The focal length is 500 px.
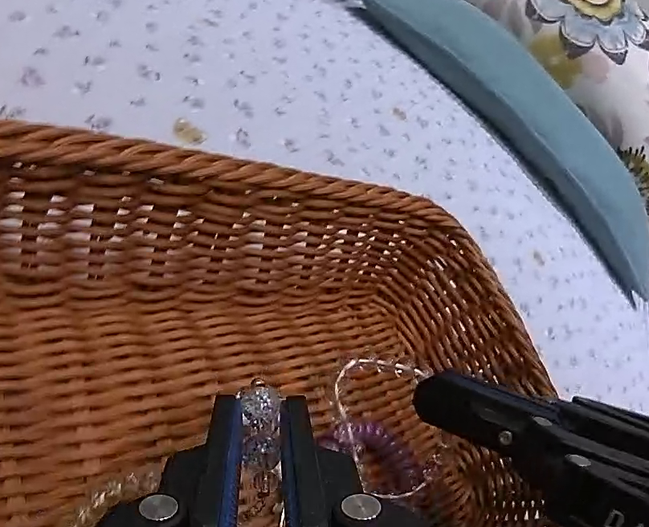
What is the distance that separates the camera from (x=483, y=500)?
0.685ft

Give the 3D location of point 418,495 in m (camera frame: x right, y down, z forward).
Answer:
(0.042, 0.097, 0.191)

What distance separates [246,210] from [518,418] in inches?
4.93

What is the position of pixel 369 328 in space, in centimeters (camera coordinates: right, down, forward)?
(2.3, 3.3, 25.1)

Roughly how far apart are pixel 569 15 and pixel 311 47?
570 millimetres

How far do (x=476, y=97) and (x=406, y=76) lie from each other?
0.423 ft

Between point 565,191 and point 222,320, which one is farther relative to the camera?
point 565,191

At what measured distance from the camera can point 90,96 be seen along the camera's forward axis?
245 millimetres

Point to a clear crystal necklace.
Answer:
(259, 439)

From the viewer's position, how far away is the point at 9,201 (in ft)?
0.42

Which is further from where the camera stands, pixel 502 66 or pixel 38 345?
pixel 502 66

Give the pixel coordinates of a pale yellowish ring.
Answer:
(101,496)

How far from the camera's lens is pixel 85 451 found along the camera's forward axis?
12.8cm

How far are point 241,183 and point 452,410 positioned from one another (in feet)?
0.37

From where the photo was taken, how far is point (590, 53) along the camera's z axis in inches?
29.53

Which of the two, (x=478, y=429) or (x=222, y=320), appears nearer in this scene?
(x=478, y=429)

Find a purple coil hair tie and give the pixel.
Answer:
[368, 443]

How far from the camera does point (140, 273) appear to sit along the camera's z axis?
172mm

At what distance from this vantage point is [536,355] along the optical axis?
234mm

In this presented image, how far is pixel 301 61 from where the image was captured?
48.2 centimetres
